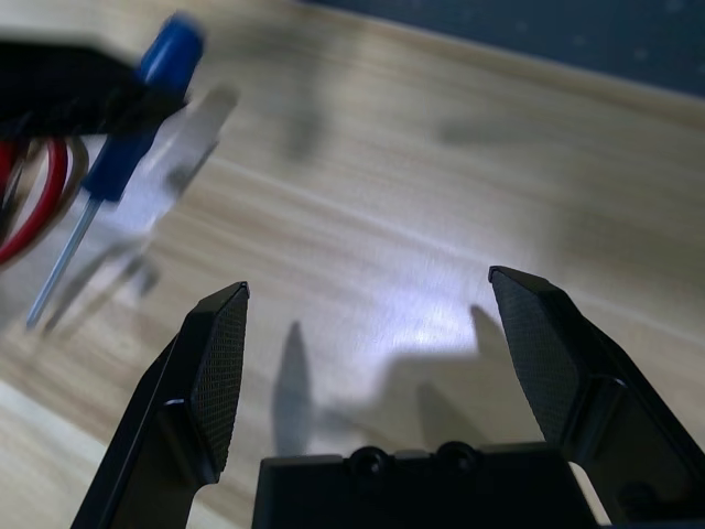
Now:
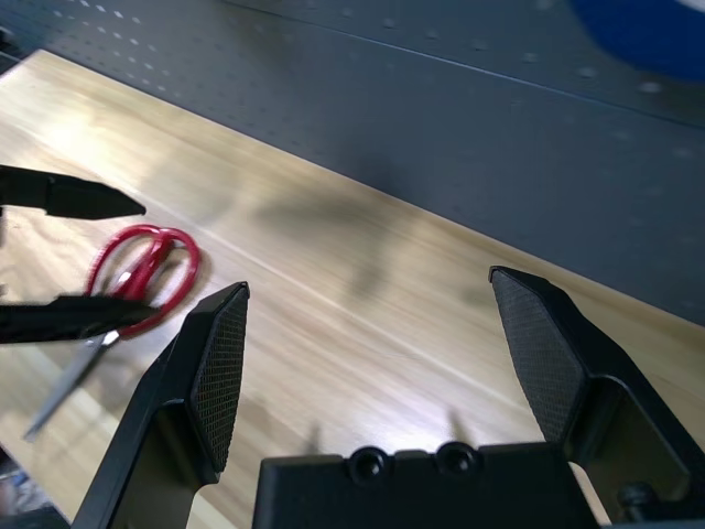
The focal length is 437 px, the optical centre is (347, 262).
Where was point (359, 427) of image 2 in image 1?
[311, 338]
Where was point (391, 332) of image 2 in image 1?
[340, 200]
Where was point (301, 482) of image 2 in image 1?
on the gripper
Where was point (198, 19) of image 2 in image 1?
out of view
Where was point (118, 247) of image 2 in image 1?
out of view
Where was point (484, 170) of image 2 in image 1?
out of view
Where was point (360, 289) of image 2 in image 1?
[291, 148]
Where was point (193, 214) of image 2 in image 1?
hidden
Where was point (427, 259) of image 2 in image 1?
[381, 89]
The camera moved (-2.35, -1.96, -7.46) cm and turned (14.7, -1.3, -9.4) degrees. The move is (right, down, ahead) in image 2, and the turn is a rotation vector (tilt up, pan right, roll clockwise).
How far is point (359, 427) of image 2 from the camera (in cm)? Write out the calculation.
Match in image 1: (311, 338)
Lens distortion: small
With the camera's turn undone = (311, 338) rotated by (-14.7, 1.3, 9.4) degrees = (296, 454)
Disparity in x = 296 - 359 = -63 px
Pixels from centre = 296 - 347 = -51 px
Depth = (focal length × move right - pixels from centre × move ahead) / disparity = (437 × (-2.35) - (-51) × (-7.46)) / (-63) = (-1026.95 - 380.46) / (-63) = -1407.41 / (-63) = 22.3 cm
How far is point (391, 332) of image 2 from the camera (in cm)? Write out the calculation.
Match in image 1: (340, 200)
Lens distortion: small
With the camera's turn undone = (340, 200) rotated by (-14.7, 1.3, 9.4) degrees = (351, 313)
Disparity in x = 351 - 391 = -40 px
Pixels from centre = 351 - 347 = 4 px
Depth = (focal length × move right - pixels from centre × move ahead) / disparity = (437 × (-2.35) - 4 × (-7.46)) / (-40) = (-1026.95 - (-29.84)) / (-40) = -997.11 / (-40) = 24.9 cm
